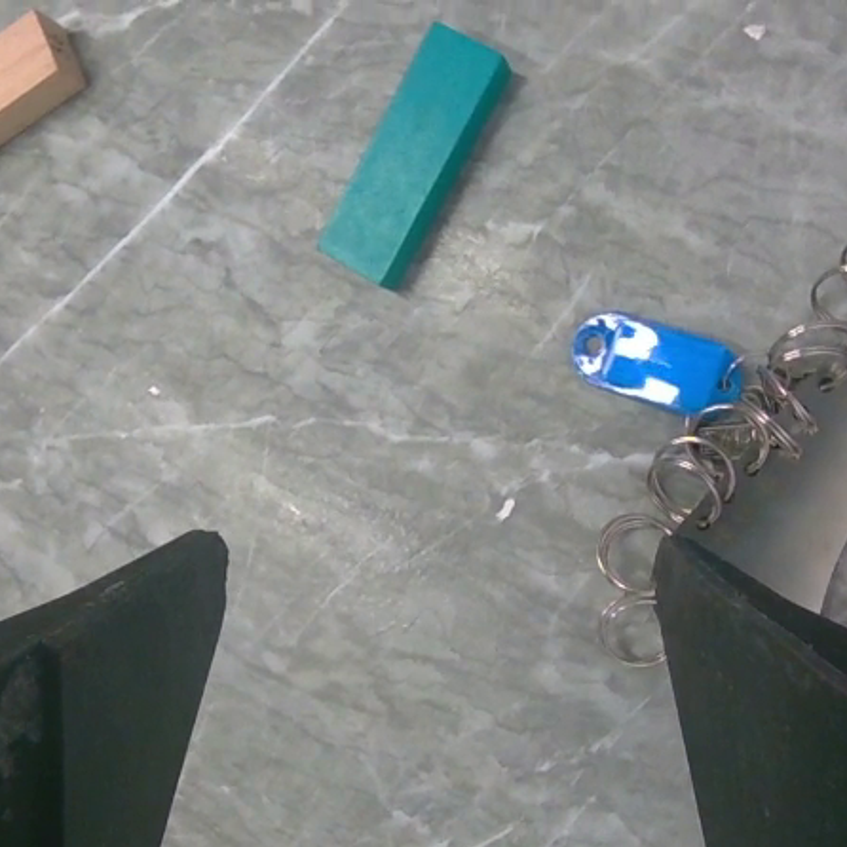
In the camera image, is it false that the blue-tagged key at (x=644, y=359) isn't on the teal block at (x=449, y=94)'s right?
Yes.
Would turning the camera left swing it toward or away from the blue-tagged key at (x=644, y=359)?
Away from.
